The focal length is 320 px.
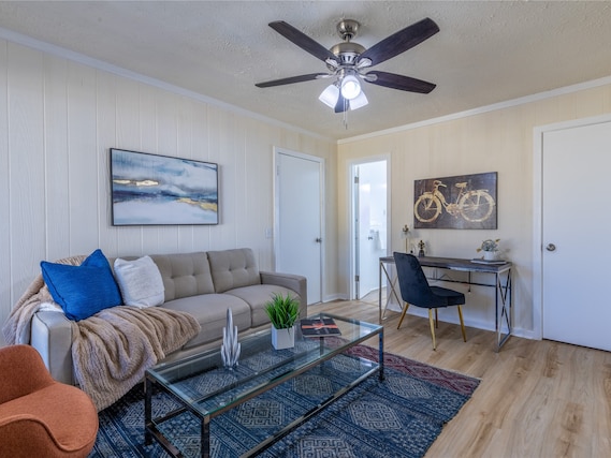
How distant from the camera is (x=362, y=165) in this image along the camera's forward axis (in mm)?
4753

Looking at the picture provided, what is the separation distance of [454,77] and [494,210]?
142cm

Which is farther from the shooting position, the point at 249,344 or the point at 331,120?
the point at 331,120

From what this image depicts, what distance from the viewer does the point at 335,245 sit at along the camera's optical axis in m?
4.71

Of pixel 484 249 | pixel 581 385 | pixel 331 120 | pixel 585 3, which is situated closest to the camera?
pixel 585 3

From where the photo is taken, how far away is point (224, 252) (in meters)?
3.20

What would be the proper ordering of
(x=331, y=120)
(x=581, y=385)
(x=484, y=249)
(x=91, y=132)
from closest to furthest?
(x=581, y=385), (x=91, y=132), (x=484, y=249), (x=331, y=120)

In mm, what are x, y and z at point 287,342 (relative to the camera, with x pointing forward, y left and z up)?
(1948, 107, -692)

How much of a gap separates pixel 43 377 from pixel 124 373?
1.60 ft

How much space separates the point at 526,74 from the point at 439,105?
0.83 m

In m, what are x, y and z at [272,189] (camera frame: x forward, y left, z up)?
(3.83, 0.39, 0.47)

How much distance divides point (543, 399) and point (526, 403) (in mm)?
148

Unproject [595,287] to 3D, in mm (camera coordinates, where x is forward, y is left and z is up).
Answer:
(2677, -2543, -517)

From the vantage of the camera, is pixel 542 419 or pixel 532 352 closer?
pixel 542 419

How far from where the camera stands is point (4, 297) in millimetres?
2173

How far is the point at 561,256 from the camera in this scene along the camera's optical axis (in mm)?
2838

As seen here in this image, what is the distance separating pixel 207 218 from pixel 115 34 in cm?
160

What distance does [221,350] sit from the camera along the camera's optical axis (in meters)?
1.81

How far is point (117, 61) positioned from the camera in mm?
2518

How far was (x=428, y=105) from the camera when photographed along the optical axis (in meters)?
3.25

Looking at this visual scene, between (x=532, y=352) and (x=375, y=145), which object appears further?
(x=375, y=145)

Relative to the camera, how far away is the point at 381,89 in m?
2.86

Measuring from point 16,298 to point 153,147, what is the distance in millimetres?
1463
